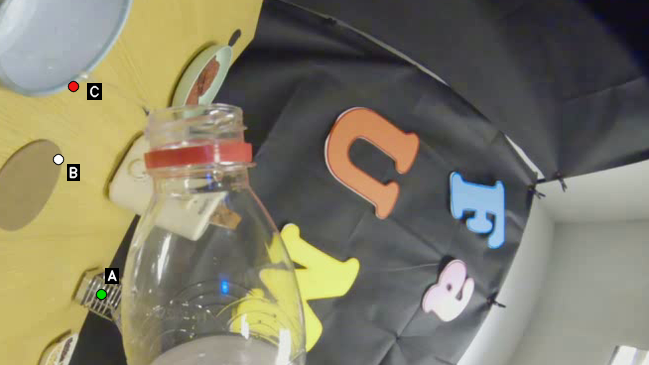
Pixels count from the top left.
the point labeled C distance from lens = 0.26 metres
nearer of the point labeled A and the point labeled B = the point labeled B
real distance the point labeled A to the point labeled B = 0.35 metres
